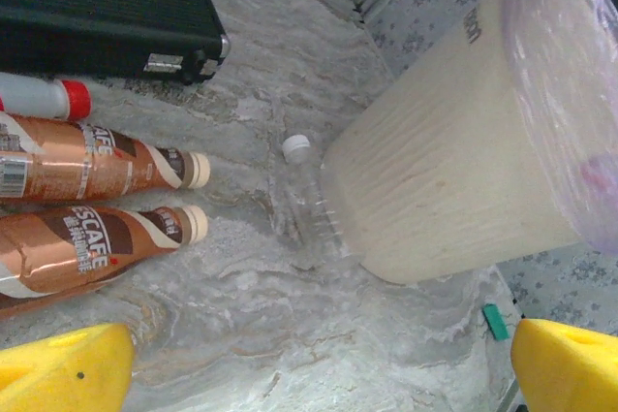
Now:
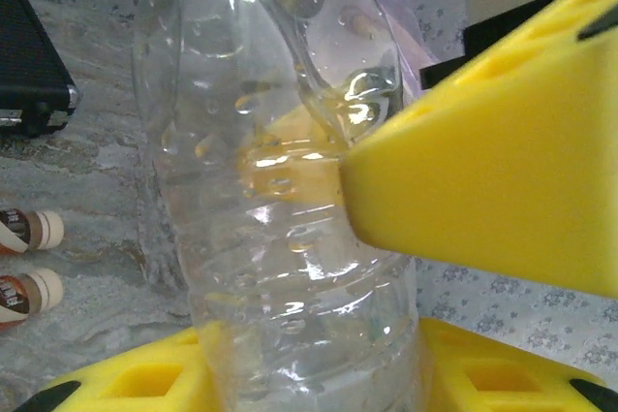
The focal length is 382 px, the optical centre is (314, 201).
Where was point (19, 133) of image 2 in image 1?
[177, 80]
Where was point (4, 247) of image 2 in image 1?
[164, 181]
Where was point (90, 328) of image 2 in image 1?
[225, 266]
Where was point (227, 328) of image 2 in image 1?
moved
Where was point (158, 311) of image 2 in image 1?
[282, 262]
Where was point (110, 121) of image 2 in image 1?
[249, 75]
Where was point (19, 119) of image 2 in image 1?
[180, 66]
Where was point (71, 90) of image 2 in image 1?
[223, 40]
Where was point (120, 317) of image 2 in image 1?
[250, 261]
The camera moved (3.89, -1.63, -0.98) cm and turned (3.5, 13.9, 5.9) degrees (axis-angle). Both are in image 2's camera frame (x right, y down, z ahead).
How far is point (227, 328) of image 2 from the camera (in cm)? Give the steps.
Same point in image 1: it moved, so can't triangulate
Depth: about 7.1 cm
